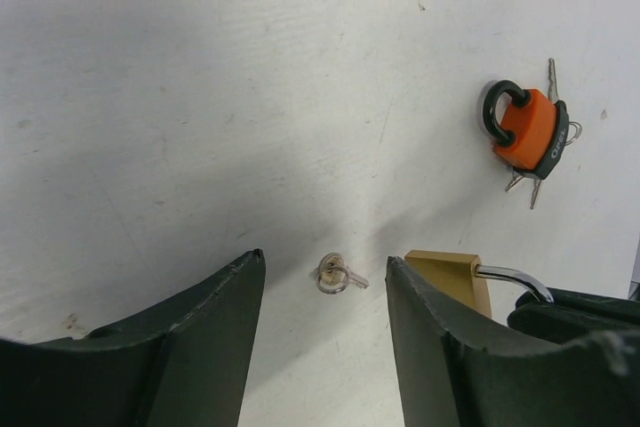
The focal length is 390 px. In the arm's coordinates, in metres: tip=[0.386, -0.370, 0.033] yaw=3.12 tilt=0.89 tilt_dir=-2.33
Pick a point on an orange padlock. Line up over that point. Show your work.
Orange padlock: at (531, 131)
Going straight down, the gripper lands at: (297, 248)
Offset right in the image: about 0.147 m
Offset up in the image: about 0.046 m
Image right, in the arm's axes = (cos(yaw), sin(yaw)) = (cos(3.12), sin(3.12)) = (-1.000, 0.022)
Image up, in the arm's axes = (-sin(yaw), cos(yaw)) = (-0.022, -1.000)
Move = offset right * image right + offset up * image up = 0.147 * (-1.000, 0.022) + 0.046 * (-0.022, -1.000) = (-0.148, -0.043) m
Goal = tip + move = (0.386, -0.370) + (-0.148, -0.043) = (0.238, -0.413) m
Distance to move = sqrt((-0.148)^2 + (-0.043)^2) = 0.154 m
Lined up before moving (within 0.02 m)? 0.154 >= 0.02, so no
